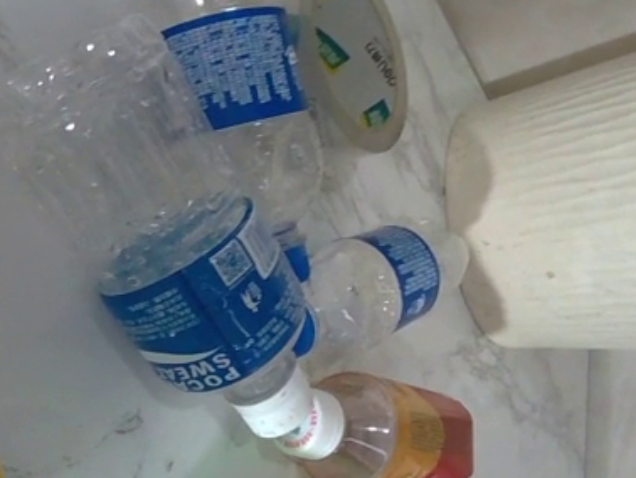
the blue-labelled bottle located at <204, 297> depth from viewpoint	8.4 inches.
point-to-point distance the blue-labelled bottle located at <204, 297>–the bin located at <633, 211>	13.0 inches.
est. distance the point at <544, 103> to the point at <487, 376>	8.8 inches.
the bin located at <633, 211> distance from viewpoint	17.0 inches.
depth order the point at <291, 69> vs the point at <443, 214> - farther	The point at <443, 214>.
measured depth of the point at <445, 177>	20.6 inches.
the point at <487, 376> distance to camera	21.4 inches.
